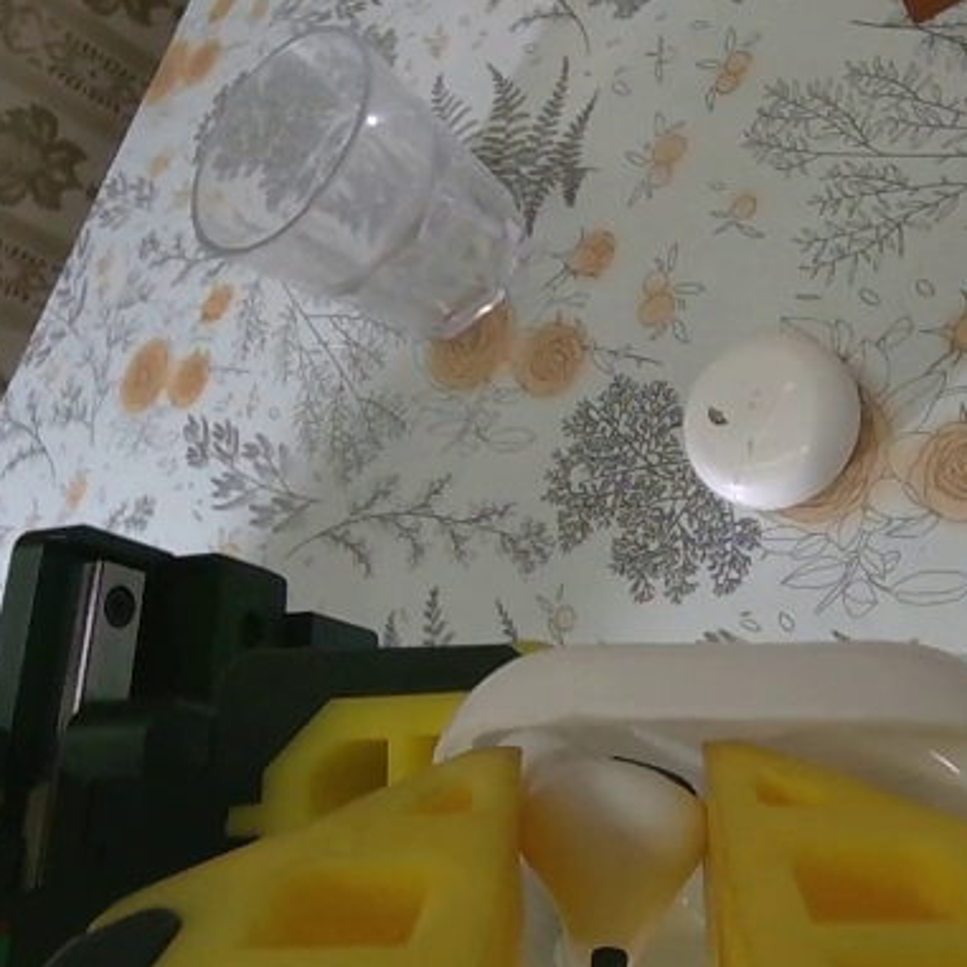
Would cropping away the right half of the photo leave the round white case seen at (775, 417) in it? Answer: No.
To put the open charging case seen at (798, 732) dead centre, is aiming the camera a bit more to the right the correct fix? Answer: Yes.
